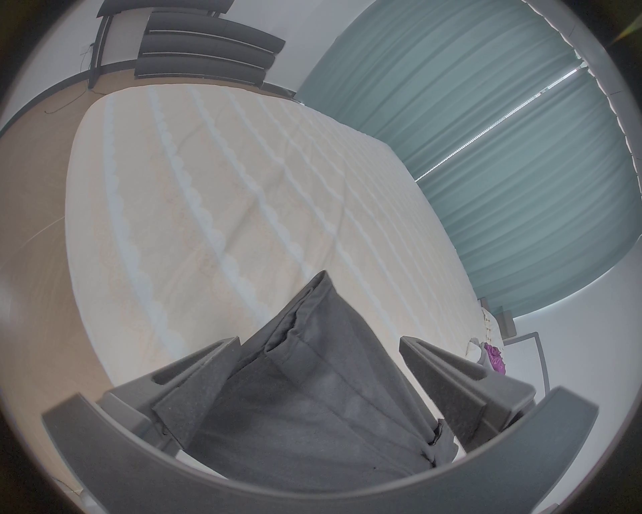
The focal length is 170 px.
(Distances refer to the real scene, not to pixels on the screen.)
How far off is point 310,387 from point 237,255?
153mm

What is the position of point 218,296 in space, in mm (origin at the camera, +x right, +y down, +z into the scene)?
(-90, 36, 139)

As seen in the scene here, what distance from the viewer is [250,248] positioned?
0.18 m

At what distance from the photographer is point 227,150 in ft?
0.68

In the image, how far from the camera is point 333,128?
51.2 cm

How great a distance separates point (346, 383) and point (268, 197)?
25.0cm

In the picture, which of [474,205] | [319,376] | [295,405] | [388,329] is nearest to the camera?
[295,405]

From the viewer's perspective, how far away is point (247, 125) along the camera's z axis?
0.26 m

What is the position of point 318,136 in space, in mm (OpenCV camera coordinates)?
(-5, -320, 403)

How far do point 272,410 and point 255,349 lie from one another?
0.192ft

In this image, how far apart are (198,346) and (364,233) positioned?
0.30 m

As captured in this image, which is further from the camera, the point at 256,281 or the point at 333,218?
the point at 333,218

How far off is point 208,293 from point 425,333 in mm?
407

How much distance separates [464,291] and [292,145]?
41.42 inches

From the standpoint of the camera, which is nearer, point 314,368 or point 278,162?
point 314,368

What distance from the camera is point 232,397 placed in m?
0.11

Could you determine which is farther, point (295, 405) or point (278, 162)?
point (278, 162)

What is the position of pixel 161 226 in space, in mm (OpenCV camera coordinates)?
(-147, -28, 124)

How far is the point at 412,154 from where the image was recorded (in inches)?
49.24

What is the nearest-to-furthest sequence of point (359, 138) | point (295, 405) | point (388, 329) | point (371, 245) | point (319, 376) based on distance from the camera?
point (295, 405), point (319, 376), point (388, 329), point (371, 245), point (359, 138)

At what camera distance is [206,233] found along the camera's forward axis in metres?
0.15

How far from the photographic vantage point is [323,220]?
0.869 feet

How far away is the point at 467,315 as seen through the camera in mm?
648
